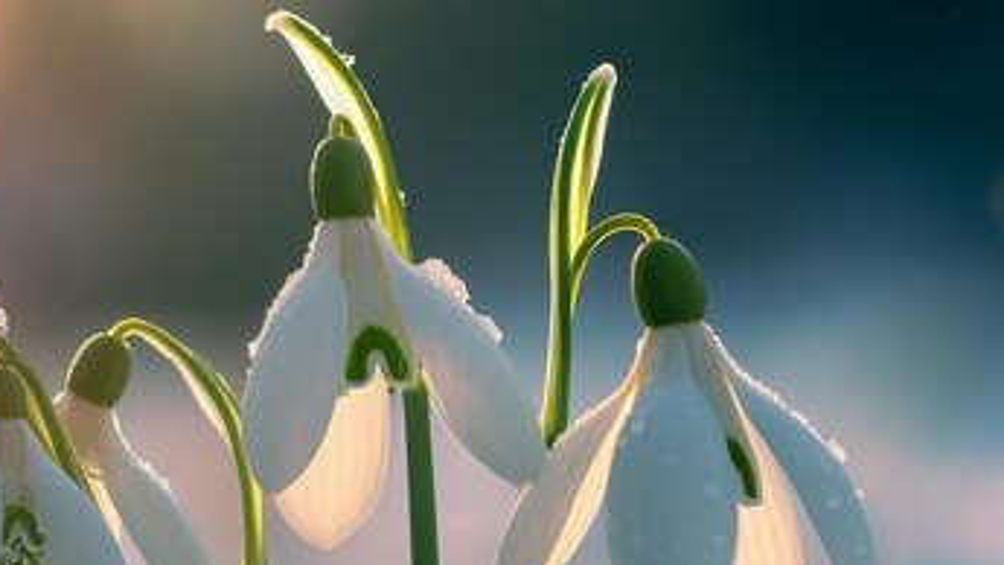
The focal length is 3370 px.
Is the snowdrop flower at (365,362) more than 1.1cm wide, edge to edge? Answer: Yes
Can you estimate how long the snowdrop flower at (365,362) is? Answer: Somewhere around 3.8cm.
